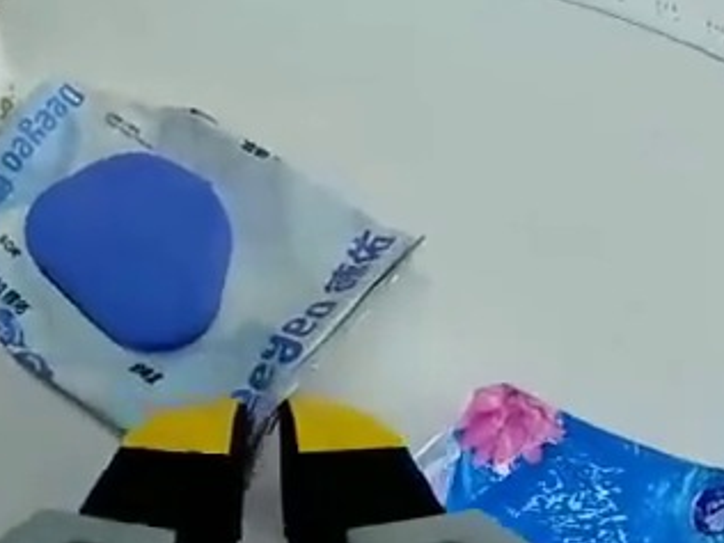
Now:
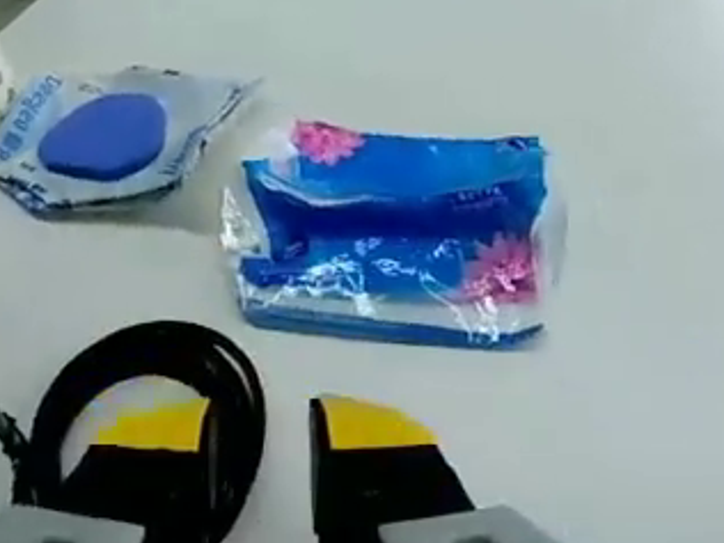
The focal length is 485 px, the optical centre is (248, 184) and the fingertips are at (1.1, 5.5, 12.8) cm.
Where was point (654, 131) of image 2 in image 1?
out of view
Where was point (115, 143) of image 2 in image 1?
[139, 259]
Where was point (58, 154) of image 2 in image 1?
[47, 250]
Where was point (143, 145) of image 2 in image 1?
[185, 281]
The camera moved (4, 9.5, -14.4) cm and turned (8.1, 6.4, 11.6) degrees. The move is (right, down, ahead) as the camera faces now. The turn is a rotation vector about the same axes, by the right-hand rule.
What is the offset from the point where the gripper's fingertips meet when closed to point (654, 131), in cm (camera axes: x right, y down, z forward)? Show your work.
Same point in image 1: out of view, so can't triangulate
Depth by eye ≈ 19.0 cm
Right of the camera ≈ 21.6 cm
Down from the camera ≈ -2.8 cm
From the fingertips = (right, down, depth) - fingertips = (21.6, -2.8, 19.0) - (1.1, 5.5, 12.8) = (20.5, -8.3, 6.2) cm
Between the fingers? no
